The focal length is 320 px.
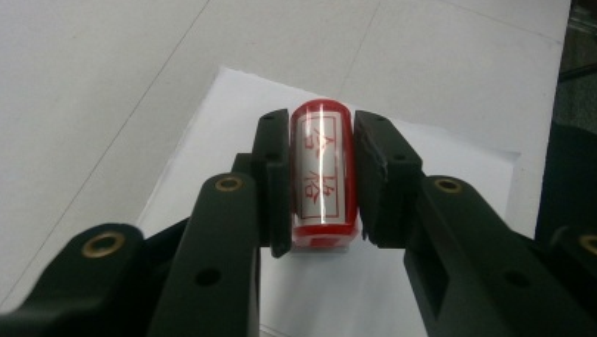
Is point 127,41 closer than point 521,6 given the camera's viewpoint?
Yes

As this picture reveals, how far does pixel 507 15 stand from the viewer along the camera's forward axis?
0.191 m

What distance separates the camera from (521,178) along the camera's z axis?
0.507 ft

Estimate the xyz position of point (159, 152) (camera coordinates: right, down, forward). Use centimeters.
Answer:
(-6.6, -0.8, 15.3)

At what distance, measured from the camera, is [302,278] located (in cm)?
13.5

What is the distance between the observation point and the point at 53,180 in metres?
0.147

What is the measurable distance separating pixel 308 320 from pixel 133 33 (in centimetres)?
17.3

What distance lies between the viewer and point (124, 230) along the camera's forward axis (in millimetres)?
66

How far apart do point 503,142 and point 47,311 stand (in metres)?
0.185

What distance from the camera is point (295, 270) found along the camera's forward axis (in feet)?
0.446

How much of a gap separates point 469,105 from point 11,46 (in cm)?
24.6

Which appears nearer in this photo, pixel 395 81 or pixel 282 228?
pixel 282 228

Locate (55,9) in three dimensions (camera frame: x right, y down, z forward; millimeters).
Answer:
(-137, -89, 178)

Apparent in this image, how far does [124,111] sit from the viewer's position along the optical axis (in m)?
0.160

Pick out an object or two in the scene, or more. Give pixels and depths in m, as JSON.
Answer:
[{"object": "red stamp", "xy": [322, 171], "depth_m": 0.097}]

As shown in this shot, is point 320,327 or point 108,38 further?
point 108,38

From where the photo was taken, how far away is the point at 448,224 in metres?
0.066

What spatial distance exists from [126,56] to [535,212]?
0.221 metres
